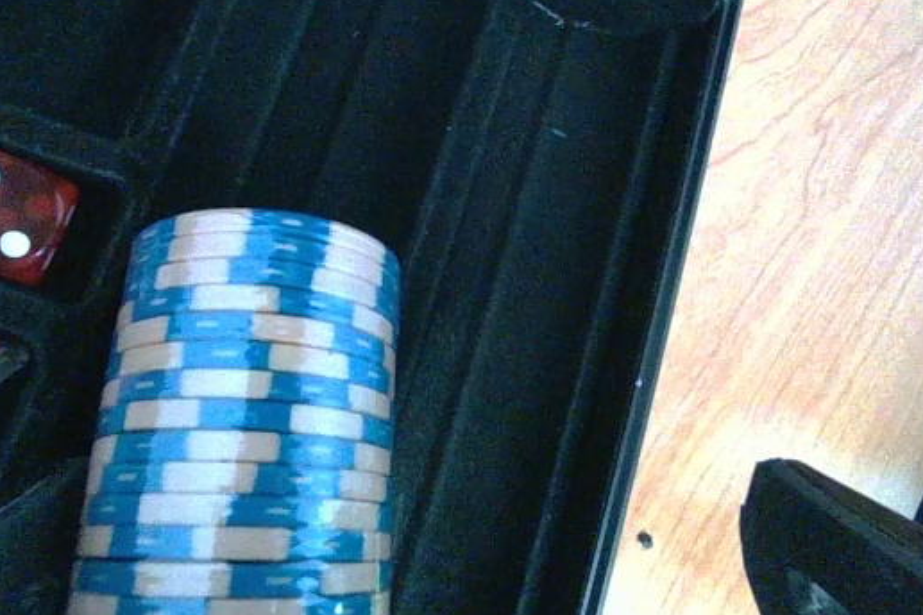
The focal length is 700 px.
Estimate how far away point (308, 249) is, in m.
0.09
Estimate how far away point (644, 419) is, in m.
0.13
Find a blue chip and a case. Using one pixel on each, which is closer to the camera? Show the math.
Blue chip: pixel (181, 413), depth: about 8.0 cm
Case: pixel (444, 38), depth: about 14.0 cm
Depths: 8.0 < 14.0
Closer to the camera: blue chip
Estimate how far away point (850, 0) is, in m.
0.23
